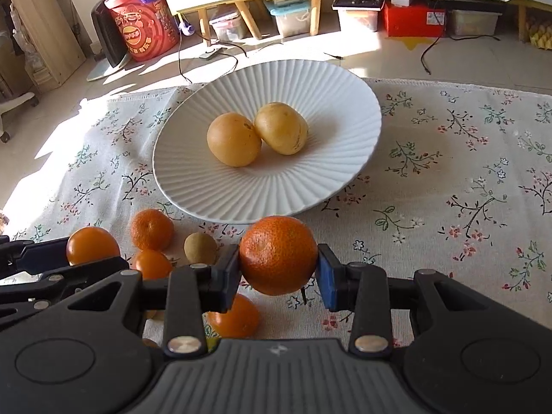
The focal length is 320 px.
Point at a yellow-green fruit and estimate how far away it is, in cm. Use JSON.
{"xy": [280, 126], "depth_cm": 26.0}
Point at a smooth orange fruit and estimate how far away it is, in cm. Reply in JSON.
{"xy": [278, 249], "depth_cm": 12.3}
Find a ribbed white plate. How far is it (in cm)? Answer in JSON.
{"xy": [340, 109], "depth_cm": 28.5}
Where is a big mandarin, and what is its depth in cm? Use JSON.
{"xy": [240, 322], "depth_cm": 18.1}
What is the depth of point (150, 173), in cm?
30.7
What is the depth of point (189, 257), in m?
0.229
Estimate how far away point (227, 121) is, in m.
0.268
